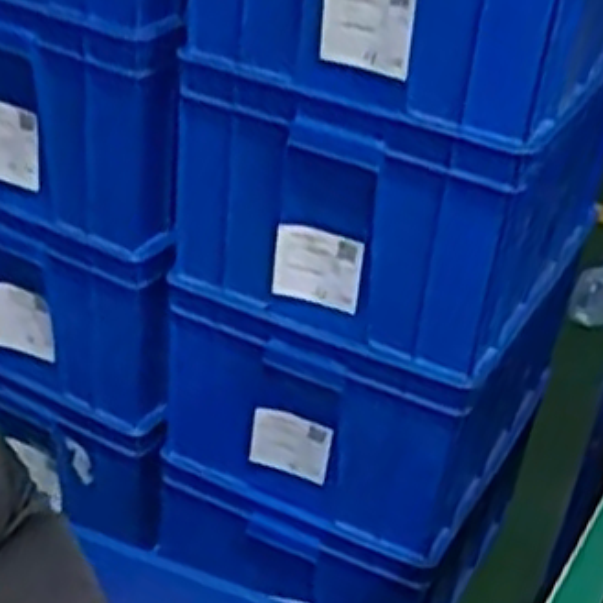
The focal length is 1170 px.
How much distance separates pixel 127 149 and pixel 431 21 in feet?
1.322

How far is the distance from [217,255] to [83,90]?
25.0cm

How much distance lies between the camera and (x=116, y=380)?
1592 millimetres

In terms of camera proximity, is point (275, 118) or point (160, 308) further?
point (160, 308)

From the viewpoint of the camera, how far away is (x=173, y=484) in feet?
5.318

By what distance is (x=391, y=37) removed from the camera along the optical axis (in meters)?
1.181

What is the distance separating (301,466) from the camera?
58.49 inches

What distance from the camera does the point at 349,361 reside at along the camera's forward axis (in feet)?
4.501

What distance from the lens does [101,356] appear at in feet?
5.217

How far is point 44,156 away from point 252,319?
1.102 ft

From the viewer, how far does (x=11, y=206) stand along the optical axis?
5.071 ft

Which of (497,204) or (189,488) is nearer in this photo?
(497,204)

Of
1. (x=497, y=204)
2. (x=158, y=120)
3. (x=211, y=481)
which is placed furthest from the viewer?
(x=211, y=481)

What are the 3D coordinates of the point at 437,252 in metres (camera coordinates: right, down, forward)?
(0.147, -0.053, 1.289)

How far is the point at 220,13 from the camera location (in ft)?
4.202

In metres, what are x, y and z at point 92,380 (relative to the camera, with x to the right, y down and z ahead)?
(-0.289, 0.109, 1.611)

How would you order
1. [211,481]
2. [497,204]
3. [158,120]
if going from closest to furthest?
[497,204] < [158,120] < [211,481]

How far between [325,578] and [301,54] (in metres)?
0.696

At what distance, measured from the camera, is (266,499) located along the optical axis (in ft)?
5.071

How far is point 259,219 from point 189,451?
39.4 cm

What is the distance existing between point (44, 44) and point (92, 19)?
83 mm

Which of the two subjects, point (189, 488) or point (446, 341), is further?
point (189, 488)

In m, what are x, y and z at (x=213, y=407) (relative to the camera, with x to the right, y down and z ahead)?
(-0.115, 0.139, 1.525)
